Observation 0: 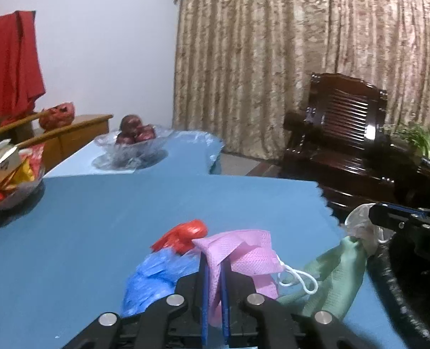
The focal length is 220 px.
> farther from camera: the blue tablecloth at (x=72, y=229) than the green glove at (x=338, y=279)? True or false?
true
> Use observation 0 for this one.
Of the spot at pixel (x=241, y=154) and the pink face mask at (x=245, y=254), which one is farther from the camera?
That would be the spot at pixel (x=241, y=154).
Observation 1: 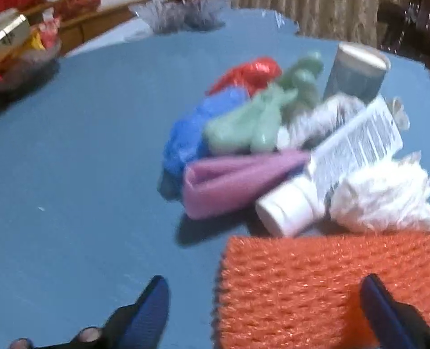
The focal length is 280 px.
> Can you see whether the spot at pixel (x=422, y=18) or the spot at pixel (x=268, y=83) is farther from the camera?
I'd go with the spot at pixel (x=422, y=18).
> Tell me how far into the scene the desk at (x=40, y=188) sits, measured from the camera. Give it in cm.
The camera is 21.4 centimeters from the desk at (x=40, y=188).
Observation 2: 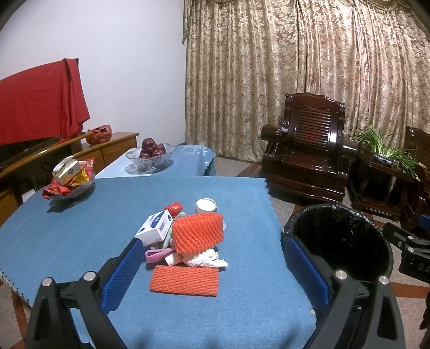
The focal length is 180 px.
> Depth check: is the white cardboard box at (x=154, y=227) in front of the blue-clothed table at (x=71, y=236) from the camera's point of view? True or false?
true
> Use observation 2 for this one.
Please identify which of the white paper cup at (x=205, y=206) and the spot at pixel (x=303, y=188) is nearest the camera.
the white paper cup at (x=205, y=206)
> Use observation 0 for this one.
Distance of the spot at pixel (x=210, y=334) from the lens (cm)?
Its depth is about 19.6 centimeters.
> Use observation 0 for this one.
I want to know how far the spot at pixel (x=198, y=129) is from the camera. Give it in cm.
Looks like 252.5 centimeters.
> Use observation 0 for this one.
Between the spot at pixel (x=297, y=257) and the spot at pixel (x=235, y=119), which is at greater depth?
The farther one is the spot at pixel (x=235, y=119).
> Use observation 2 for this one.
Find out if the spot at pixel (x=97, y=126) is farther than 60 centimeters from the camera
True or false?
true
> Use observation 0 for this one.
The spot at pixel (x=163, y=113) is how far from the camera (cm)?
I'd say 247.2 centimeters.
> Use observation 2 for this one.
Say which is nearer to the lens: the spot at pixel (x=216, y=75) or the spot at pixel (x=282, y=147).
The nearer one is the spot at pixel (x=282, y=147).
